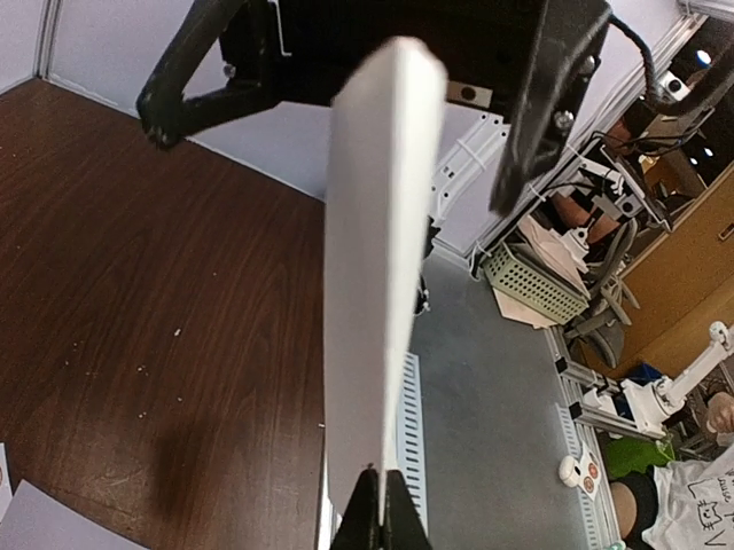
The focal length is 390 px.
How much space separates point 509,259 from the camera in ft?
2.46

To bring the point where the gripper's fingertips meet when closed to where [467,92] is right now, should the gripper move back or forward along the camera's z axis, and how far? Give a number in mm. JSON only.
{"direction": "forward", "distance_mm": 44}

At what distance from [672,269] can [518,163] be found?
2.89 m

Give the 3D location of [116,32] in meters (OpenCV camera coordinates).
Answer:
(-0.470, -0.458, 0.483)

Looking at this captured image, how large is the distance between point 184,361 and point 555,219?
4.167 ft

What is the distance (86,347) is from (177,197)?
26.8 cm

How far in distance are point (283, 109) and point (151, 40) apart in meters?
0.28

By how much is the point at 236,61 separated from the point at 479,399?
54.4 cm

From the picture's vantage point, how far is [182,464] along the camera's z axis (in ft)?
0.95

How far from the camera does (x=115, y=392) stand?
0.962 feet

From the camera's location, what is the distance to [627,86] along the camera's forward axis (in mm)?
536

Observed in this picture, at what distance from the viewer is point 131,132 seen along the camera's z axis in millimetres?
521

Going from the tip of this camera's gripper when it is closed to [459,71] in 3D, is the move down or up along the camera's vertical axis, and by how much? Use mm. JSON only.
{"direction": "up", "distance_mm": 135}

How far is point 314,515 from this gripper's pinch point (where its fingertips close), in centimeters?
29.2

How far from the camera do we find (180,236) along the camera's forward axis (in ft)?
1.49

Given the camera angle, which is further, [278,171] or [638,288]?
[638,288]

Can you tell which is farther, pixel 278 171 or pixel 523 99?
pixel 278 171

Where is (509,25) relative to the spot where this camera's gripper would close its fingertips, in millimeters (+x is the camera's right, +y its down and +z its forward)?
(43, -139, 10)

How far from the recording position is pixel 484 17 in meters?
0.10

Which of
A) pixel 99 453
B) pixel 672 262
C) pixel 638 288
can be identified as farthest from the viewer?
pixel 638 288

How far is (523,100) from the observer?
0.07m

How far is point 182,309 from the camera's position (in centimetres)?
39.3

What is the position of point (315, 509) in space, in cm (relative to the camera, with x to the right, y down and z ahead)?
(-5.9, 21.5, 32.9)

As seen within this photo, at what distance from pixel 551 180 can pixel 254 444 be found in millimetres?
668

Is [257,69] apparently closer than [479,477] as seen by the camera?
Yes

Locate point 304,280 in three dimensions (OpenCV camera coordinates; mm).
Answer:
(-100, -9, 529)

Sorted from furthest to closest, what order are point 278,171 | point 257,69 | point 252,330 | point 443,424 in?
point 278,171
point 443,424
point 252,330
point 257,69
